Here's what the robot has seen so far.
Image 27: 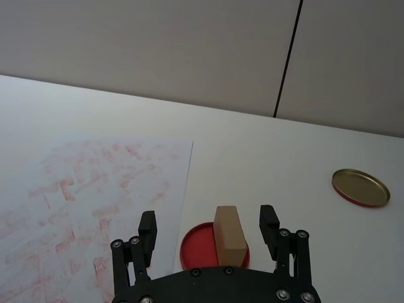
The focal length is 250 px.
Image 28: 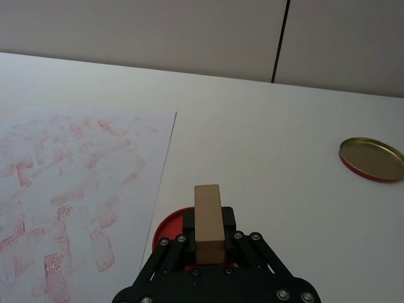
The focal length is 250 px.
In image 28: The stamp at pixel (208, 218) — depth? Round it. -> About 15 cm
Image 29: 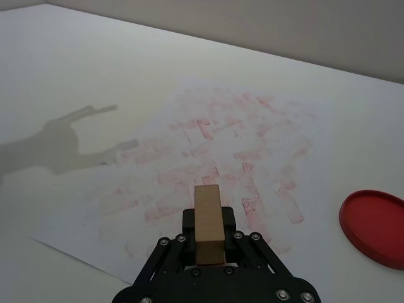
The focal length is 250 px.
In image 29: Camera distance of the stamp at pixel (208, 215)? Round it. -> About 15 cm
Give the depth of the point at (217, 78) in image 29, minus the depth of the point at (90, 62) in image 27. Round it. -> -13 cm
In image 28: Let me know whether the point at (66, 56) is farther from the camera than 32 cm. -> Yes
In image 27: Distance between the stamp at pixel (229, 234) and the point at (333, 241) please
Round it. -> About 13 cm
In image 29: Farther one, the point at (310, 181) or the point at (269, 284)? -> The point at (310, 181)
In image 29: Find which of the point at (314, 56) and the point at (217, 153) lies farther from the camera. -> The point at (314, 56)
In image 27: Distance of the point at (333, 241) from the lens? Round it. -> About 25 cm
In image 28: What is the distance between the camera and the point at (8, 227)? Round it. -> About 20 cm
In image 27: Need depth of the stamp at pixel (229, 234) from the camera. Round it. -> About 20 cm
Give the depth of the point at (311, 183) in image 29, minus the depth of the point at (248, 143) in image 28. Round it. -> -6 cm
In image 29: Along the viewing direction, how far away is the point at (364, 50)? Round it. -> About 40 cm
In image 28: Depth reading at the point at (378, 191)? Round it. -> About 24 cm
